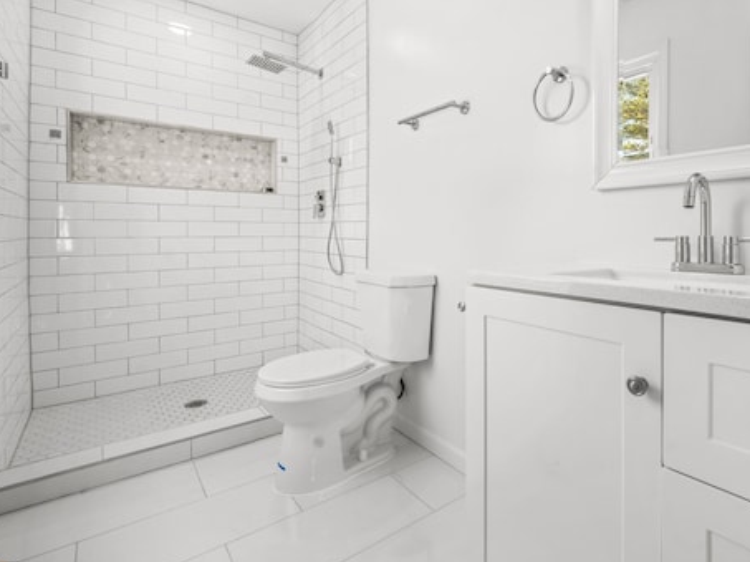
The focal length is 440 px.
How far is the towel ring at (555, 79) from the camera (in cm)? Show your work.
Endpoints: (553, 66), (553, 123)
Real span ≈ 18.7 cm
Apparent span = 123 - 66 = 57 px
Depth = focal length × real span / apparent span = 440 × 18.7 / 57 = 144.4 cm
